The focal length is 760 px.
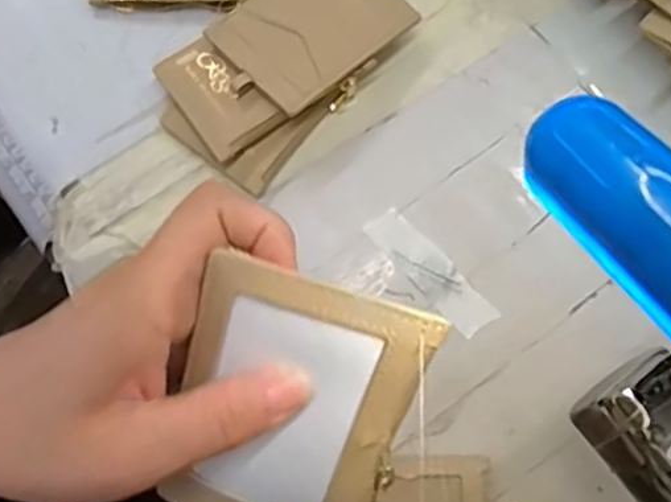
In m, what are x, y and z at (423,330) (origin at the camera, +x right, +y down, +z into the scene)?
(0.026, 0.024, 0.228)

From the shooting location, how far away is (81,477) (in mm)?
215

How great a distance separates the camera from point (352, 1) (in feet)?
1.50

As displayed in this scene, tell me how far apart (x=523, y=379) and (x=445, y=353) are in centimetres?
4.5

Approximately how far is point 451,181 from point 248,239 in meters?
0.25

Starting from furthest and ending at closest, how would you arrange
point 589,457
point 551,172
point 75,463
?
1. point 589,457
2. point 75,463
3. point 551,172

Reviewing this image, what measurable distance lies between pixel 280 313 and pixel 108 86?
10.78 inches

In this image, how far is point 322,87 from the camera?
0.43 m

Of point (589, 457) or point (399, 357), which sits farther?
point (589, 457)

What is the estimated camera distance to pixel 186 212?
9.07 inches

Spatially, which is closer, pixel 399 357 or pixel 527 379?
pixel 399 357

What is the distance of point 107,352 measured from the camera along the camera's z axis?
0.22 metres

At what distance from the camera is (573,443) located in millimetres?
422

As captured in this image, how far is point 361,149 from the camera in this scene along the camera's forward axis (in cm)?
45.8

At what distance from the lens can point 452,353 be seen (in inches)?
16.79

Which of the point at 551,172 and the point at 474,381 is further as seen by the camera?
the point at 474,381

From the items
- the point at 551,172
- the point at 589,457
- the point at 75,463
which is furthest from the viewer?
the point at 589,457

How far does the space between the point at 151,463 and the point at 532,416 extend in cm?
26.3

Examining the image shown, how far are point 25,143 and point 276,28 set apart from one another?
0.538 feet

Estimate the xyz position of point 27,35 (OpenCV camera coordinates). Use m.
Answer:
(-0.190, -0.133, 0.456)

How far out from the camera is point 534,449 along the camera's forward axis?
1.376 feet

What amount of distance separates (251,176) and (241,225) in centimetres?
21.2

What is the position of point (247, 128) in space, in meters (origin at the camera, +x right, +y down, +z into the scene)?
(-0.051, -0.070, 0.435)
